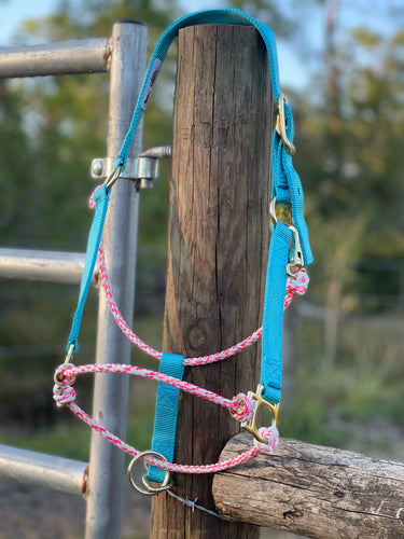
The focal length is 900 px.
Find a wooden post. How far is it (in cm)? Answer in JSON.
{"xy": [216, 249], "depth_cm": 106.2}
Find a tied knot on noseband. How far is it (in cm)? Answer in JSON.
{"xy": [64, 385], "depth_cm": 106.8}
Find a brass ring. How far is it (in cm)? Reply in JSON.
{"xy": [144, 478], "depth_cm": 105.6}
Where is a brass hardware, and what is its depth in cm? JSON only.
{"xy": [258, 405], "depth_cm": 96.7}
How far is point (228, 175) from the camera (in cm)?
105.6
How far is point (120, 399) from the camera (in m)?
1.15
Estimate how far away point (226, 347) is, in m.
1.06
